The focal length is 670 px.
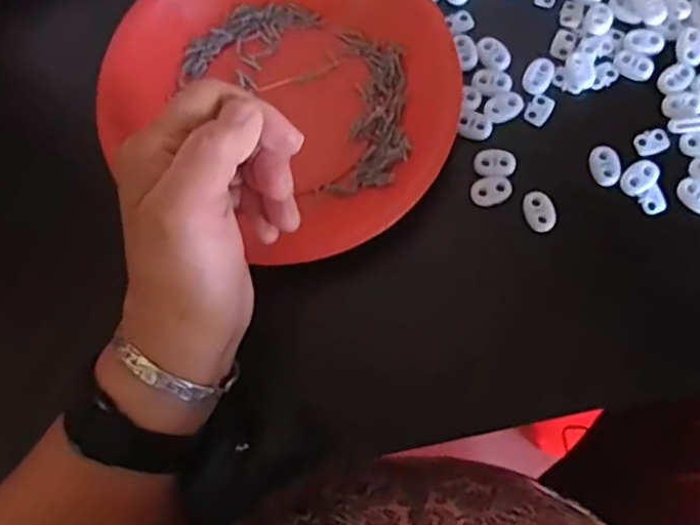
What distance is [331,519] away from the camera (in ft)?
1.115

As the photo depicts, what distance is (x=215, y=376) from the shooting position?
0.288 meters

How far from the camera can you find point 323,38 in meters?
0.403

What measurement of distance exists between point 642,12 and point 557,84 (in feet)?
0.217

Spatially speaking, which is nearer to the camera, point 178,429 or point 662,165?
point 178,429

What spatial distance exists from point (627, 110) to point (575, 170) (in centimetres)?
4.6

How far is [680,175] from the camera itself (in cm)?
36.5

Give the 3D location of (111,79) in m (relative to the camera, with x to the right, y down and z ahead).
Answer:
(-0.135, -0.104, 0.385)

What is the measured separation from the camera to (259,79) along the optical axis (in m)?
0.397

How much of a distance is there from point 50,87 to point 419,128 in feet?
0.792

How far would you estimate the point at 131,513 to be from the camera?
0.937ft

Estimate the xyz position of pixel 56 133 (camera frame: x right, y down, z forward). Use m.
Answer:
(-0.188, -0.083, 0.438)

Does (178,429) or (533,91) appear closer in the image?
(178,429)

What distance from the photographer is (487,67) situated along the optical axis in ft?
1.276

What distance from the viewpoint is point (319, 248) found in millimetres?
347

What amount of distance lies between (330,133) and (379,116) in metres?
0.030

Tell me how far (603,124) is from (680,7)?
0.085 meters

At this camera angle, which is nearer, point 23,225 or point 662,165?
point 662,165

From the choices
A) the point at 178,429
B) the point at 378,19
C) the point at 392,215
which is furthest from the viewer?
the point at 378,19

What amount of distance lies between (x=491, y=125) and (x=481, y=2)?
0.272ft

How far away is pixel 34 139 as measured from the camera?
0.432 meters

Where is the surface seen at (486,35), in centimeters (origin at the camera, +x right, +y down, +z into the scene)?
(8.2, -13.6, 39.9)

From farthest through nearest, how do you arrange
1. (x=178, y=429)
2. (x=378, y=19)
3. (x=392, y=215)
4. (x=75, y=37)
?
(x=75, y=37) → (x=378, y=19) → (x=392, y=215) → (x=178, y=429)
